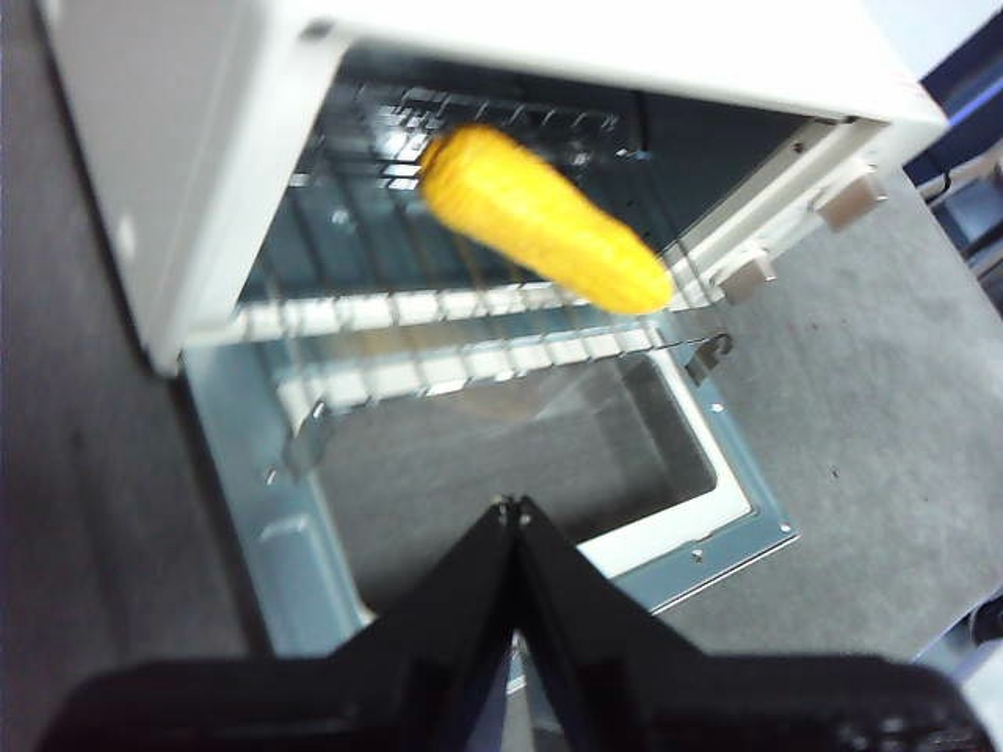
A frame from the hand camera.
**What would you say the width of the corn is (mm)?**
Approximately 41 millimetres

